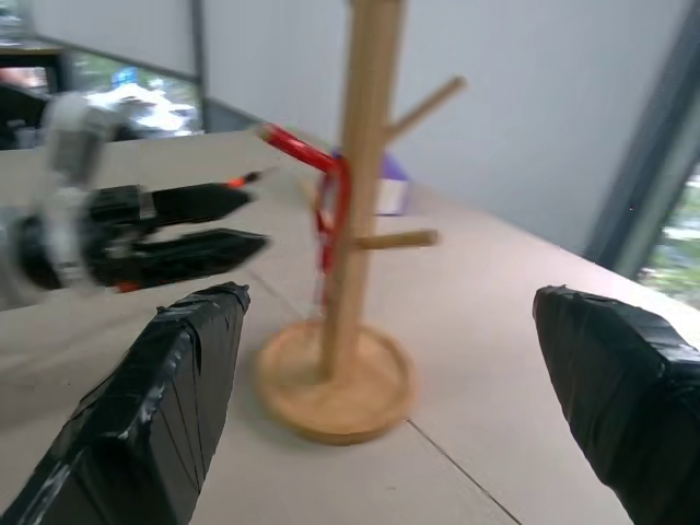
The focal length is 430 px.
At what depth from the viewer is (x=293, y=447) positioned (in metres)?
0.292

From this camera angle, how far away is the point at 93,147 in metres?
0.267

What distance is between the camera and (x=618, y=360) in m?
0.070

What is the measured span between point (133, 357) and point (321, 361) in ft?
0.914

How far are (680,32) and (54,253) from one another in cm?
80.8

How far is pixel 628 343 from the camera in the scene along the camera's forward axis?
0.228 feet

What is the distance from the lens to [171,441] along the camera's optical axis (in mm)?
64

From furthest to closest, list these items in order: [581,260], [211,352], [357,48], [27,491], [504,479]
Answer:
[581,260] > [504,479] > [357,48] > [211,352] > [27,491]

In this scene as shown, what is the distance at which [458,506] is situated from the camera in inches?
10.54

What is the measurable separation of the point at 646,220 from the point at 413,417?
0.613 meters

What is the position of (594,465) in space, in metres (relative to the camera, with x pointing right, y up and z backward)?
(0.046, -0.037, -0.078)

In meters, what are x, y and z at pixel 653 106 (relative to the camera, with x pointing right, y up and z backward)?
(0.476, 0.239, -0.656)

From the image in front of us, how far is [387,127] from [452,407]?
0.712 feet

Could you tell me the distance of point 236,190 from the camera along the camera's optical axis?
1.096 ft

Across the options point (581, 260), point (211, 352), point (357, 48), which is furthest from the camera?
point (581, 260)

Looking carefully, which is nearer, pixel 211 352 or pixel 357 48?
pixel 211 352

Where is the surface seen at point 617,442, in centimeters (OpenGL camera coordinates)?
(4.6, -3.0, -7.1)

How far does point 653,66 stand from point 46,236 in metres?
0.760

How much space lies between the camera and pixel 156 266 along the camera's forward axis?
262mm

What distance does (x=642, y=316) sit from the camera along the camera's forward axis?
0.246ft

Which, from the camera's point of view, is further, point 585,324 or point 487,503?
point 487,503

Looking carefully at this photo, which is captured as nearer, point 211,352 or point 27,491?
point 27,491

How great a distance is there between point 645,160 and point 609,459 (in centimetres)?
77.3
